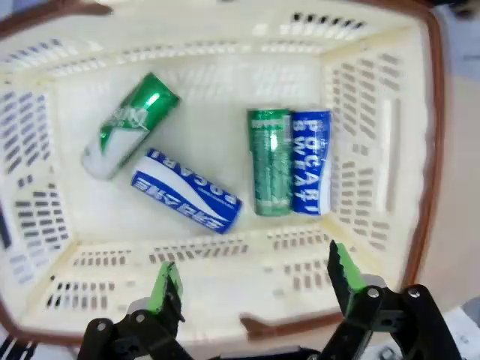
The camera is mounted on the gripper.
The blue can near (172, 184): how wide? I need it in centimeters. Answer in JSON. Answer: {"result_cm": 4.9}
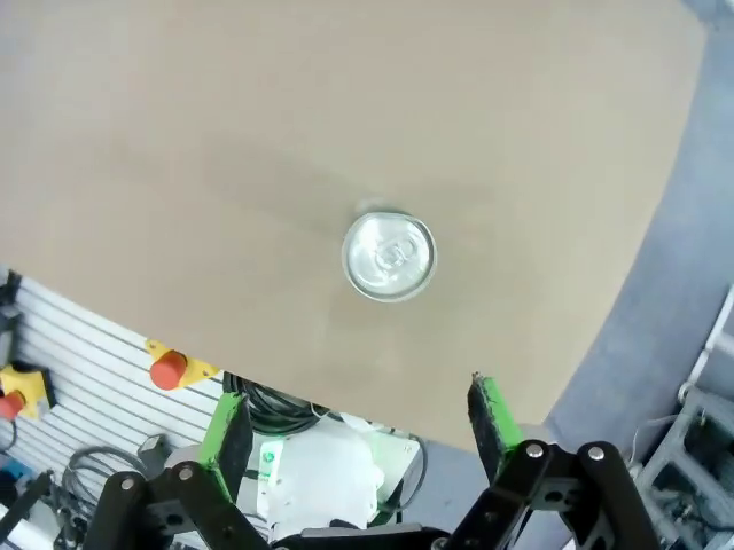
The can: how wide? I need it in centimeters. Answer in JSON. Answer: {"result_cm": 8.3}
